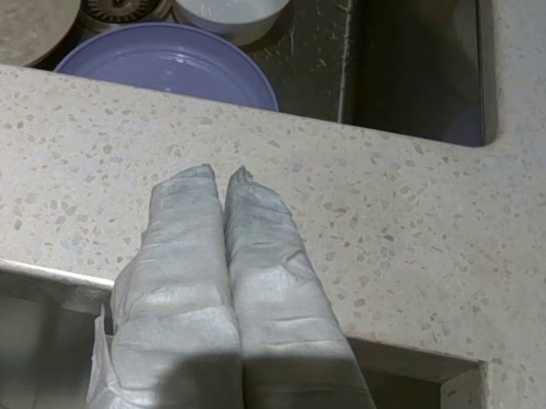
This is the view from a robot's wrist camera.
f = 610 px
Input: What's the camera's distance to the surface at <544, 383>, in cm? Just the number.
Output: 24.2
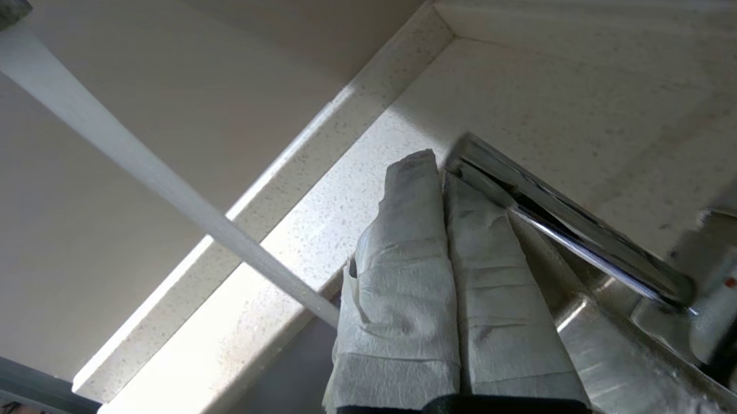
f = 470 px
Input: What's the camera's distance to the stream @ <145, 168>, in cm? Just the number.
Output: 16.5
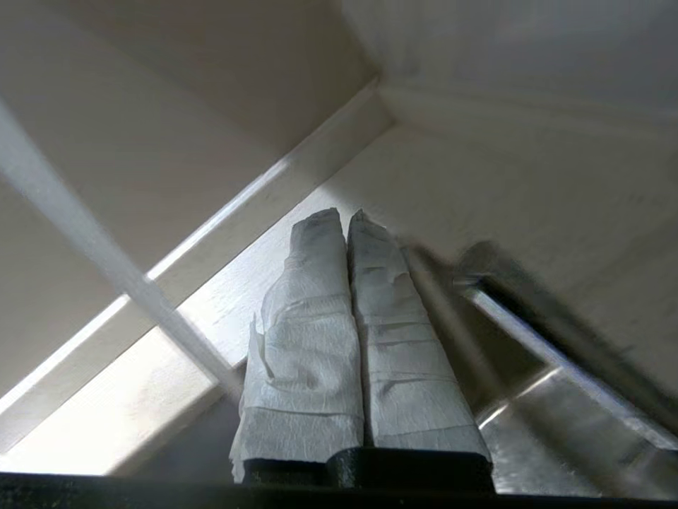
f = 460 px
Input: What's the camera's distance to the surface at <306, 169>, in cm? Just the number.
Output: 47.5
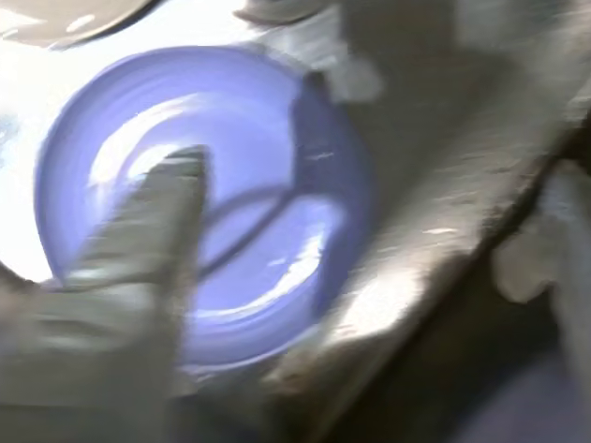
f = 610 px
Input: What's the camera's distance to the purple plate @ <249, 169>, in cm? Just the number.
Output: 37.3
